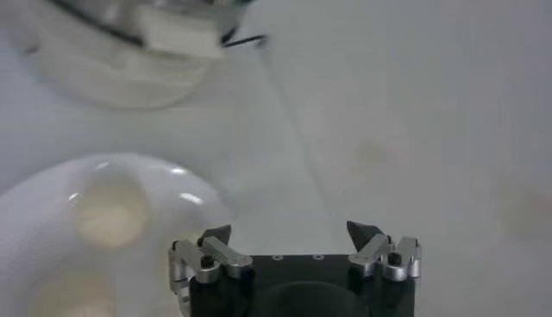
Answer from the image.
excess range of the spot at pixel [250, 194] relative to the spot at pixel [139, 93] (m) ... 0.108
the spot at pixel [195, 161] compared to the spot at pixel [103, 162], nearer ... spot at pixel [103, 162]
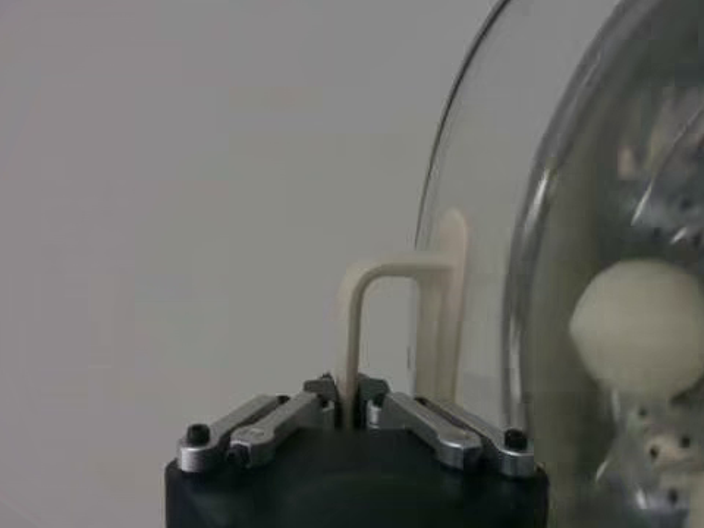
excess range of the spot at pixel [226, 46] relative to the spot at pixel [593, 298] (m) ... 0.154
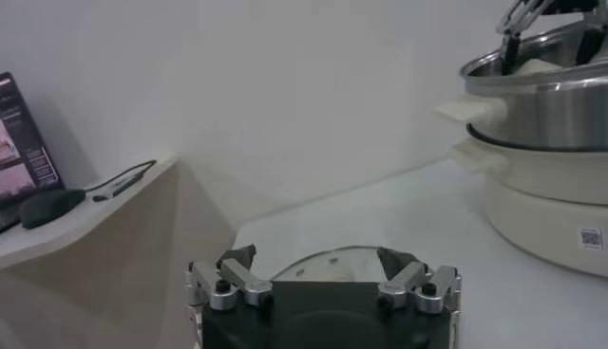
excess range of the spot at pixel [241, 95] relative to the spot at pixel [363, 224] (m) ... 0.087
